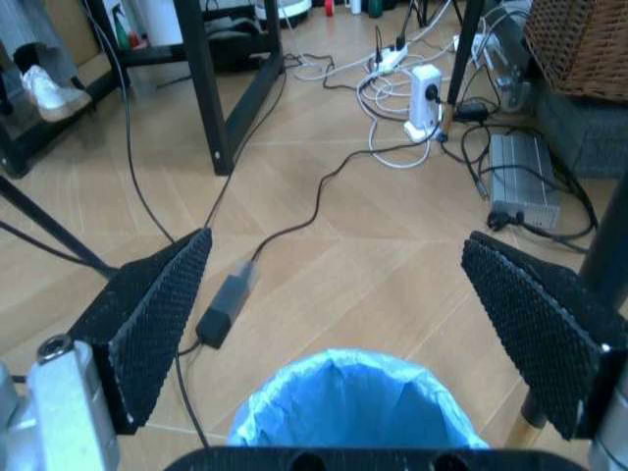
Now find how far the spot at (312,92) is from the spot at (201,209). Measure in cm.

67.3

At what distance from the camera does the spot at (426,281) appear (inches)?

26.5

